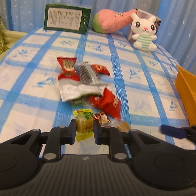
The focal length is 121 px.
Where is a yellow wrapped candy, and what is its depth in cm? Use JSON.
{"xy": [84, 123], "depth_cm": 14.7}
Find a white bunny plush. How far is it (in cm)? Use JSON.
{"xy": [144, 31], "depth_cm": 45.0}
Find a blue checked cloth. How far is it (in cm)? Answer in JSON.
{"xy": [24, 90], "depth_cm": 23.9}
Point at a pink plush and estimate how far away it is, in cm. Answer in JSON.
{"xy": [111, 20], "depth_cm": 49.1}
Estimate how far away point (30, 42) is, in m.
0.39
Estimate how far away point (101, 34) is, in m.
0.55
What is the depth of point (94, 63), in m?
0.35
